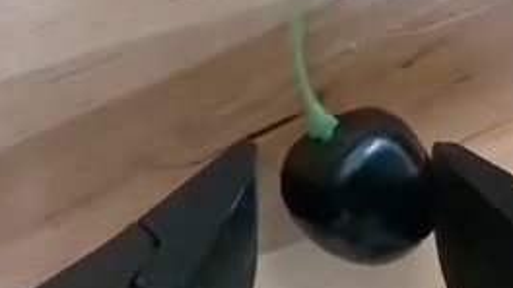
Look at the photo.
depth from camera for the dark cherry located at (356,185)
Answer in a sentence.
The depth is 10.2 cm.
How wide does the dark cherry located at (356,185) measure? Tell me briefly.
Around 2.5 cm across.
